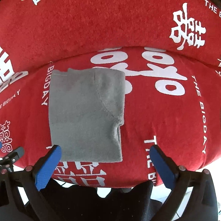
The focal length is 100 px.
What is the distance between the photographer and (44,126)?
0.33 metres

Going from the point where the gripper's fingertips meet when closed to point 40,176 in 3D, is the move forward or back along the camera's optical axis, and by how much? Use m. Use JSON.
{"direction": "back", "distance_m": 0.063}

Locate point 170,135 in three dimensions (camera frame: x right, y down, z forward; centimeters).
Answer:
(18.4, 7.3, 28.1)

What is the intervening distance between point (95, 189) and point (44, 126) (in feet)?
1.01

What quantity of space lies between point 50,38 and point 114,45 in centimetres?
22.8

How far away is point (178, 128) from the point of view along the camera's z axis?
283 mm

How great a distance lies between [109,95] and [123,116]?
67mm

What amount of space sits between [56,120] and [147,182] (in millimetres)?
347

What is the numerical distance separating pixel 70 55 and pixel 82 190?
1.764 feet

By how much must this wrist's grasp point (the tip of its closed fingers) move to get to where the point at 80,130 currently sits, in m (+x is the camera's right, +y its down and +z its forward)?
(-0.073, 0.009, 0.141)

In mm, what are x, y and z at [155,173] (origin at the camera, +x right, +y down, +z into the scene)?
(150, 201, 273)

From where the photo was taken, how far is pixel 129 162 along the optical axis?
0.927 feet

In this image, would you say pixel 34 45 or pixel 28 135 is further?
pixel 28 135

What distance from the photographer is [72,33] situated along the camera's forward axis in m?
0.26

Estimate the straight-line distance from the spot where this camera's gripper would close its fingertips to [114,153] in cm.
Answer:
13.7

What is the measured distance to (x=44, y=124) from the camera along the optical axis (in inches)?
13.16

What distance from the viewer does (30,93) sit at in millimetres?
382

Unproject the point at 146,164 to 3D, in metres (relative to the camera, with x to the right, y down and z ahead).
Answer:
(0.110, 0.162, 0.277)

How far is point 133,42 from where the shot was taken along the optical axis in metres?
0.32

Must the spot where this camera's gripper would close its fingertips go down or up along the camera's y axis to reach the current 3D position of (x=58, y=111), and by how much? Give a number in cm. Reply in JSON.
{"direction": "up", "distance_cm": 4.2}

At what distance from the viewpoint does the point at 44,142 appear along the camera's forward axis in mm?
321

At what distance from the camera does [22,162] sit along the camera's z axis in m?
0.33

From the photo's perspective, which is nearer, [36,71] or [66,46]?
[66,46]

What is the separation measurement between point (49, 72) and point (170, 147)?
21.59 inches
